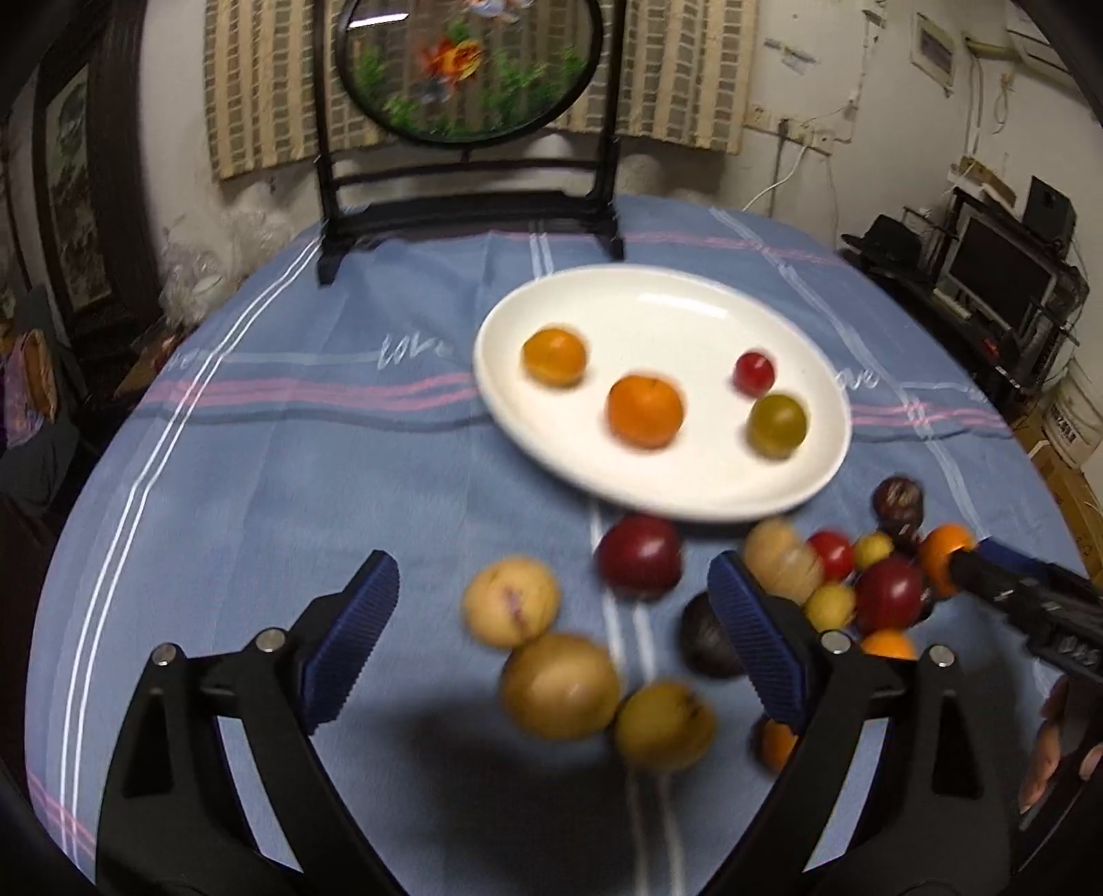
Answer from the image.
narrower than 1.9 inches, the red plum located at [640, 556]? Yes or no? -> yes
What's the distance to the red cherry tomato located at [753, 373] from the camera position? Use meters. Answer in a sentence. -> In camera coordinates, the red cherry tomato located at [753, 373] has a depth of 0.260 meters.
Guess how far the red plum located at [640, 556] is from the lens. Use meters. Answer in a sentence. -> The estimated depth of the red plum located at [640, 556] from the camera is 0.163 meters.
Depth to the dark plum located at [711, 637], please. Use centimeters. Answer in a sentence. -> From the lens, the dark plum located at [711, 637] is about 14.7 centimeters away.
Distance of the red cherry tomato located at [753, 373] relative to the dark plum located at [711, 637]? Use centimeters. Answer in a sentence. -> A string stretched from the dark plum located at [711, 637] to the red cherry tomato located at [753, 373] would measure 18.2 centimeters.
